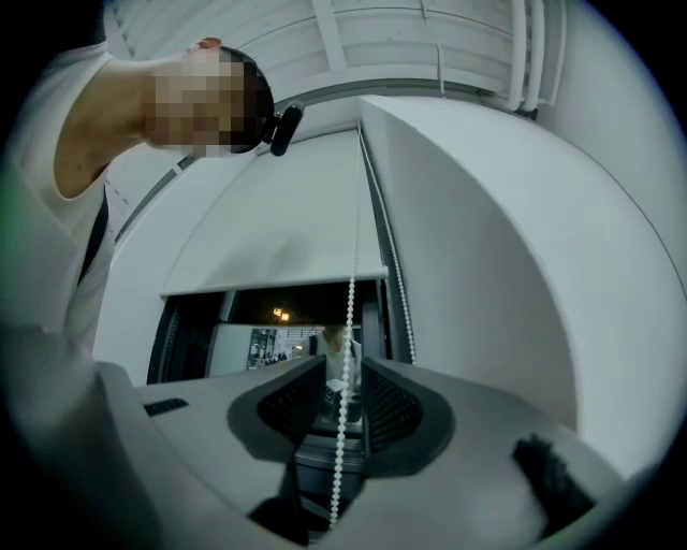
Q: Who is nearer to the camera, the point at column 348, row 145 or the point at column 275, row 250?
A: point at column 275, row 250
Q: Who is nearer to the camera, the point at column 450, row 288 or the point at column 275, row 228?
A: point at column 450, row 288
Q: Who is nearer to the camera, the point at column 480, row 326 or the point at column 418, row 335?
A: point at column 480, row 326
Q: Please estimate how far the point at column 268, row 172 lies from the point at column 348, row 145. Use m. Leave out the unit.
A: 0.400
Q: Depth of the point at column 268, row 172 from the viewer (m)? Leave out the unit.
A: 0.653
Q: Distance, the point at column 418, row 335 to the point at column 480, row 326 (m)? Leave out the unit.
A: 0.151
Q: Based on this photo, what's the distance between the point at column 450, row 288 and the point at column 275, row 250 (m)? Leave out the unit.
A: 0.348
